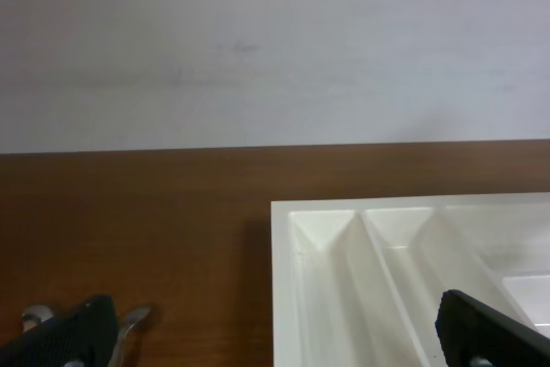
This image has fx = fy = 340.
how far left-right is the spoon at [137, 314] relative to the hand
12.4 cm to the left.
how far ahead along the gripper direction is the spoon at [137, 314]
14.7 cm.
